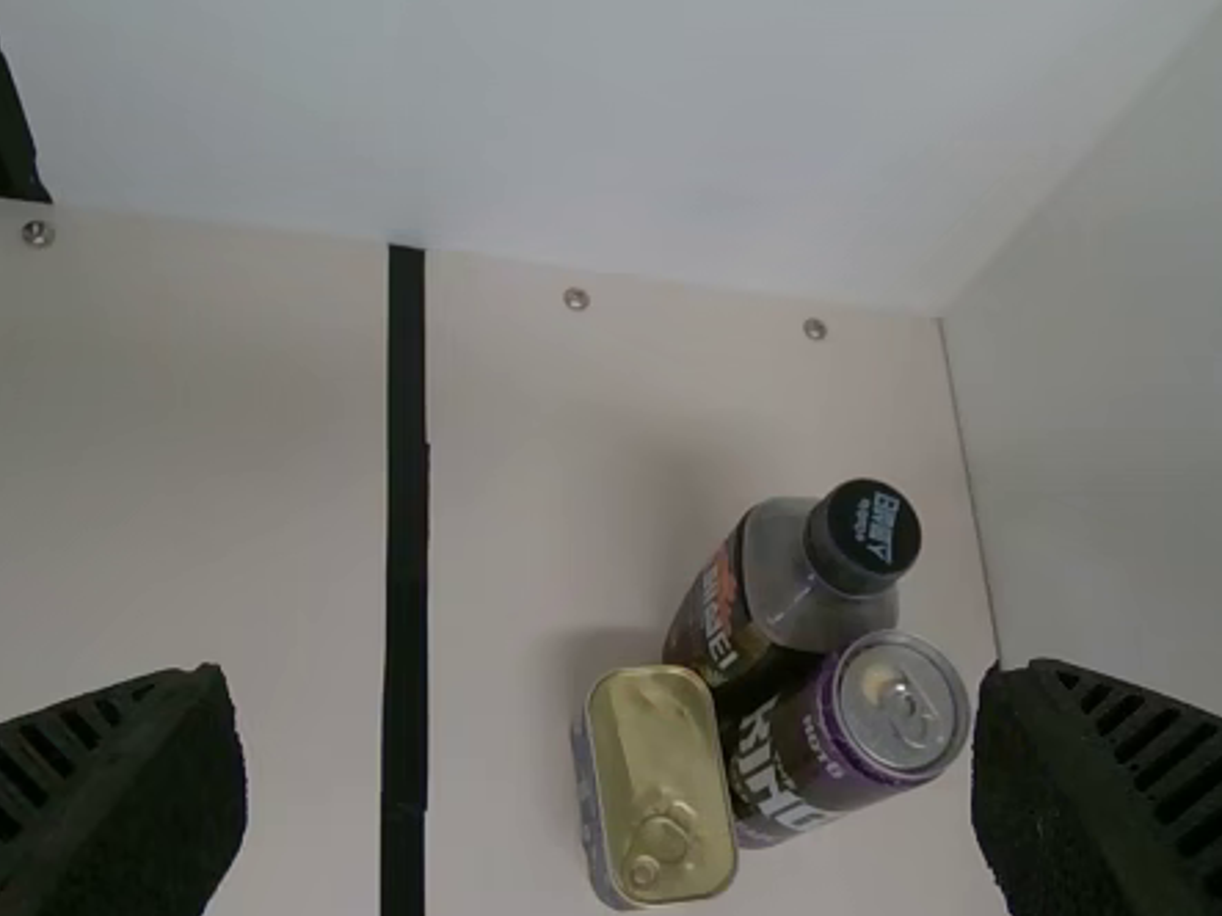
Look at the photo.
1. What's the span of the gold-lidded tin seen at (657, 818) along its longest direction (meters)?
~0.098 m.
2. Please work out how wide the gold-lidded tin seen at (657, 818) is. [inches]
~2.4 in.
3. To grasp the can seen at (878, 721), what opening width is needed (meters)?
~0.051 m.
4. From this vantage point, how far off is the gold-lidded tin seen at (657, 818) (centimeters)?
~44.7 cm.
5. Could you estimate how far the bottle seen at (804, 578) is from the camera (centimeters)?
~40.4 cm.
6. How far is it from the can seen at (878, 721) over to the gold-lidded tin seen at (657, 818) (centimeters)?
~11.4 cm.
